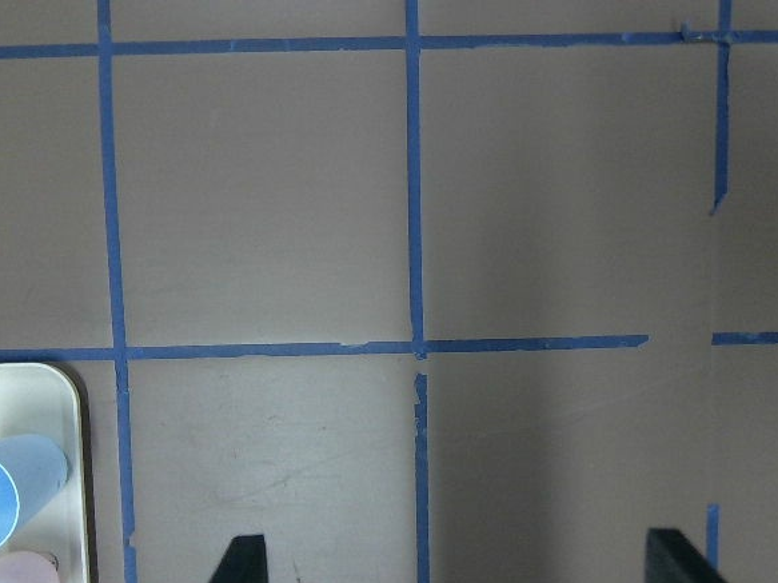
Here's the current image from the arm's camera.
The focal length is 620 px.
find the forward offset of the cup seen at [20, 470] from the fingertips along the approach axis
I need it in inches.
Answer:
Approx. 10.4 inches
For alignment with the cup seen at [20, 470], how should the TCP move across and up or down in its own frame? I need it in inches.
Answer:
11.2 inches left; 3.0 inches down
